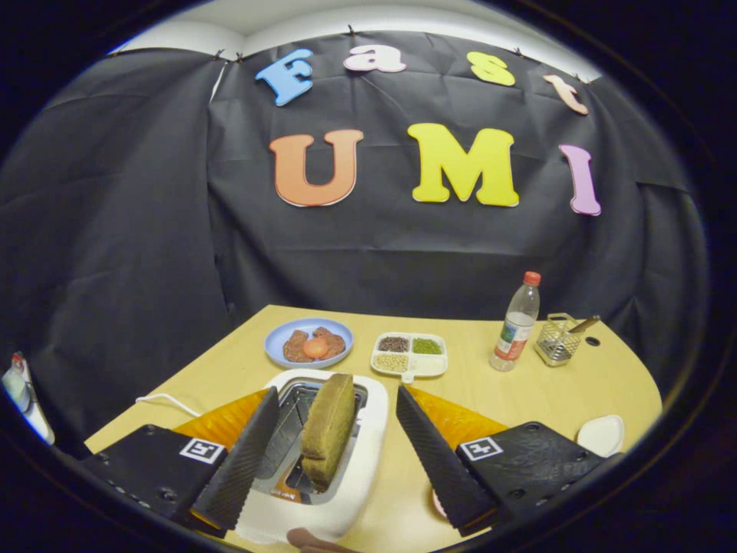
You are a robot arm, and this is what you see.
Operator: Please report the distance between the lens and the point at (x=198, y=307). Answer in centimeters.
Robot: Somewhere near 70.4 cm.
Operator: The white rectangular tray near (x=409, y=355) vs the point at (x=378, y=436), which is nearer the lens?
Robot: Looks like the point at (x=378, y=436).
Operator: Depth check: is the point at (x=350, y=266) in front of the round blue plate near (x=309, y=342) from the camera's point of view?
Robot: no
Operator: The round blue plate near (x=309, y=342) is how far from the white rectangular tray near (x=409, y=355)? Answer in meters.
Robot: My estimate is 0.222 m.
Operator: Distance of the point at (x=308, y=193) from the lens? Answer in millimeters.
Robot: I'd say 738 mm.
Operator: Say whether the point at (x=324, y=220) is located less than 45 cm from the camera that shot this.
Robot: no
